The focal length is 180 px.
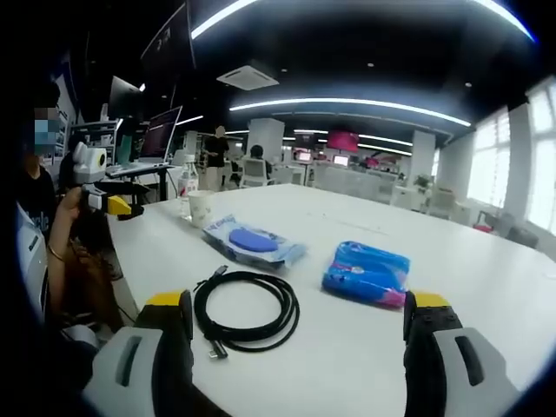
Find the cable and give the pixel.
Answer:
(248, 311)

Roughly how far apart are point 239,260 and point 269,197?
1.808 ft

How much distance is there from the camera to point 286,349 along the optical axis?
15.6 centimetres

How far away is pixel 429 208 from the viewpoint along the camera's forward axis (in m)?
2.511

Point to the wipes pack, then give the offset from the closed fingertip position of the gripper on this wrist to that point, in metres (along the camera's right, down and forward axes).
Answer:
(252, 241), offset (-0.096, 0.004, 0.226)

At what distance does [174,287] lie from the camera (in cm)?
20.8

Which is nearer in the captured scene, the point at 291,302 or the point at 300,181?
the point at 291,302

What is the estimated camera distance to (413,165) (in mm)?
4649

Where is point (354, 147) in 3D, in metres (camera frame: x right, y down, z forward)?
(1.117, -1.240, 3.271)

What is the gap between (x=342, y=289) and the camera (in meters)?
0.250

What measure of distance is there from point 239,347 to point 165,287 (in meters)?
0.147

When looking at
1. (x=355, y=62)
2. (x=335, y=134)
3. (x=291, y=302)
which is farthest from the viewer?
(x=335, y=134)

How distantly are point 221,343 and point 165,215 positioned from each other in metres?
0.468

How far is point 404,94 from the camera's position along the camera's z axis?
2.651m

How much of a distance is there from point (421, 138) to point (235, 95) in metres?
5.473

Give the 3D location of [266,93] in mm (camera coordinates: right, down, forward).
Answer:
(-722, -2914, 3828)

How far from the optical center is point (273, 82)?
10.048ft

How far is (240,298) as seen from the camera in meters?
0.223

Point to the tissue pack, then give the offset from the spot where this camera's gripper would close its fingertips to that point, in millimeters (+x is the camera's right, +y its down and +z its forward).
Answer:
(367,274), offset (103, 43, 137)

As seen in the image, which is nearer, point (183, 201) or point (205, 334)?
point (205, 334)
